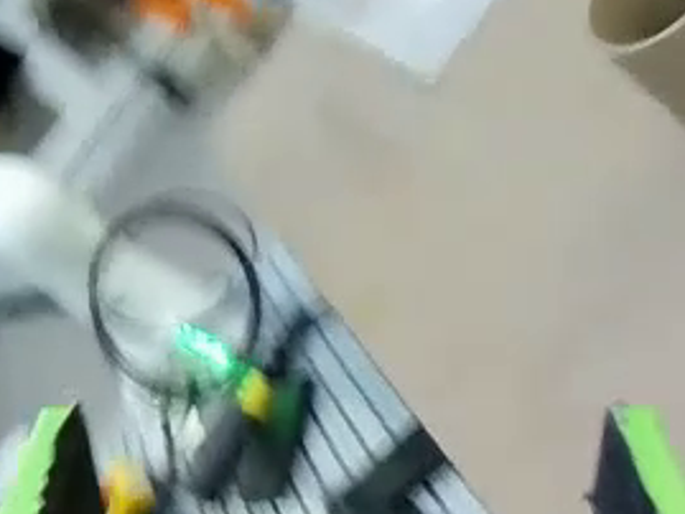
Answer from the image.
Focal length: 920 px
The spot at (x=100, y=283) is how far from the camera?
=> 1041 mm
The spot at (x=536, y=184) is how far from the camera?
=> 673 mm
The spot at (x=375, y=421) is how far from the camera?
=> 892 mm
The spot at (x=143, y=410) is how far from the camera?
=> 1248 mm
